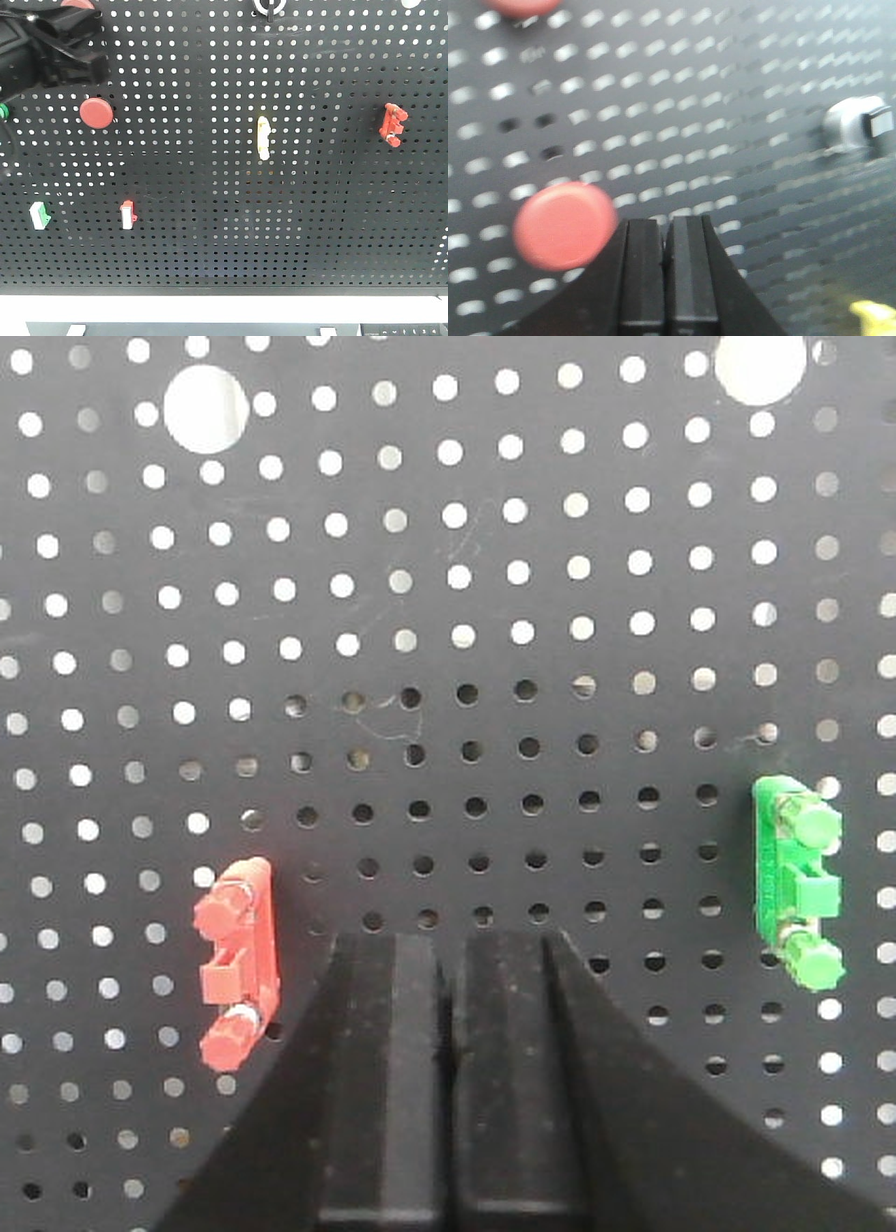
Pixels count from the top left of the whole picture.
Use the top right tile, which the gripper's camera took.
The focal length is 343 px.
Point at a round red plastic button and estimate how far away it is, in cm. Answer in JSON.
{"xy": [563, 225], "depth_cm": 15.6}
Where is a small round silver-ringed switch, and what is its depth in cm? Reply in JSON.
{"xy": [858, 126], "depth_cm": 24.1}
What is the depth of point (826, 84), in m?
0.243
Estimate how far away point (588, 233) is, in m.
0.159
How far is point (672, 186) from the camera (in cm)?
20.0
